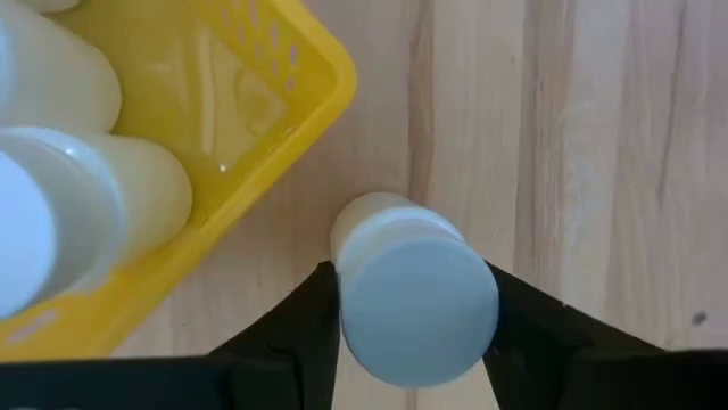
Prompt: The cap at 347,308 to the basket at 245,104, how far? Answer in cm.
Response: 9.7 cm.

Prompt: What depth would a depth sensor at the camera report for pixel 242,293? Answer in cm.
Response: 14.9 cm.

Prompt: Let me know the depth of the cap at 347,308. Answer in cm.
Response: 7.9 cm.

